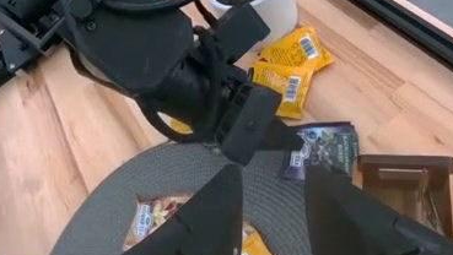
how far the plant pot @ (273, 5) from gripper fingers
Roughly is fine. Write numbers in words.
Thirty-six centimetres
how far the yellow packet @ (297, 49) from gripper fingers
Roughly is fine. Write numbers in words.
Thirty-seven centimetres
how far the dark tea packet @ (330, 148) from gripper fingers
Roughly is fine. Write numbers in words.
Twenty-eight centimetres
